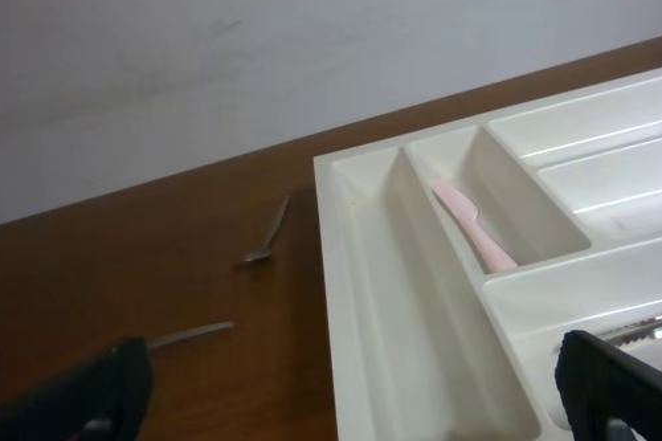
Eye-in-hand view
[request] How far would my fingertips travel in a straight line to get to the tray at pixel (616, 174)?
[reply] 35.8 centimeters.
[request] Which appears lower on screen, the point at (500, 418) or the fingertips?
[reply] The point at (500, 418).
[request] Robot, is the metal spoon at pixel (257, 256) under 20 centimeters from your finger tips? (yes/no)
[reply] No.
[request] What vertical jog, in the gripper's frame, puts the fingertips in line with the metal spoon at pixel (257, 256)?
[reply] Down by 15.4 centimeters.
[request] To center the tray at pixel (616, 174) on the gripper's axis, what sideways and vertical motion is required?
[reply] Right by 22.2 centimeters, down by 6.7 centimeters.
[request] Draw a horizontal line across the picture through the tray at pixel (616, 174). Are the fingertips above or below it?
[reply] Below.
